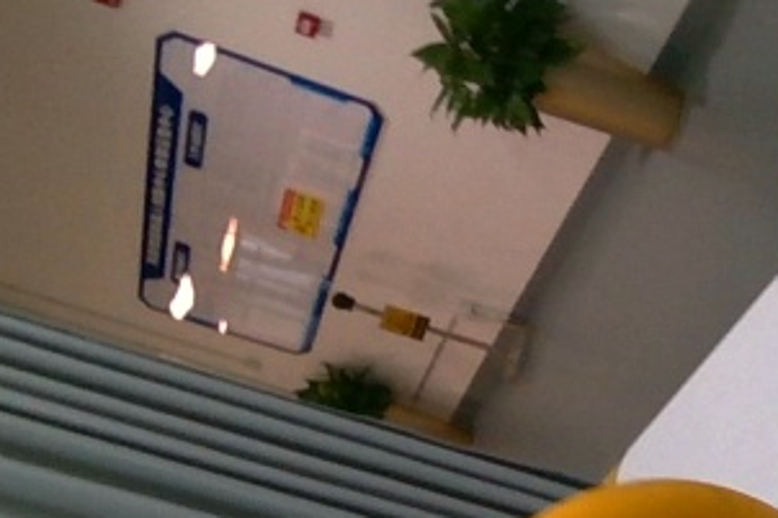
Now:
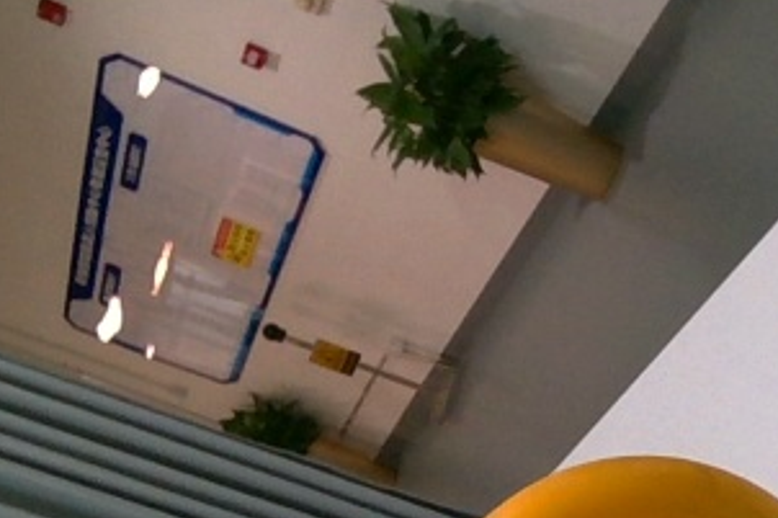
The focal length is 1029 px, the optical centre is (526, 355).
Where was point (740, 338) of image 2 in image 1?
out of view
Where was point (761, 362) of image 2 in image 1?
out of view
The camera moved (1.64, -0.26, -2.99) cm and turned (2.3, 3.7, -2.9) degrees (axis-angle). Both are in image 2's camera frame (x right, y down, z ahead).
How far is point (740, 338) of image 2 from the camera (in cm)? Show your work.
In image 1: out of view, so can't triangulate
Depth ≈ 61.7 cm
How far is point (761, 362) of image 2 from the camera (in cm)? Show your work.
In image 1: out of view, so can't triangulate
Depth ≈ 58.0 cm
